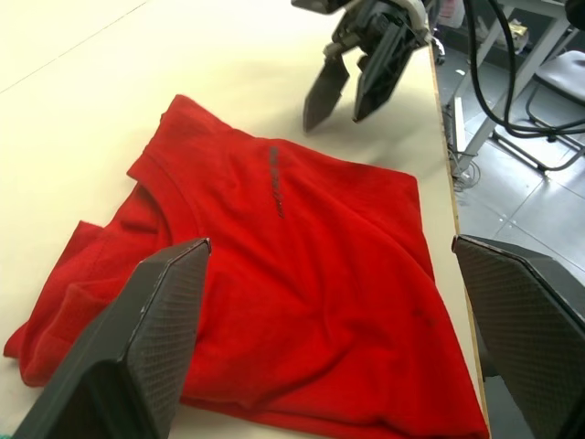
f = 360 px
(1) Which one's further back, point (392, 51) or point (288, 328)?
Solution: point (392, 51)
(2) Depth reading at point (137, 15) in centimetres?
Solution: 45.3 centimeters
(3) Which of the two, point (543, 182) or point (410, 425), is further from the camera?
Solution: point (543, 182)
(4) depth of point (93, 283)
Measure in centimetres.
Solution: 19.3 centimeters
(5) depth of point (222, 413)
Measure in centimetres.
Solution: 16.8 centimeters
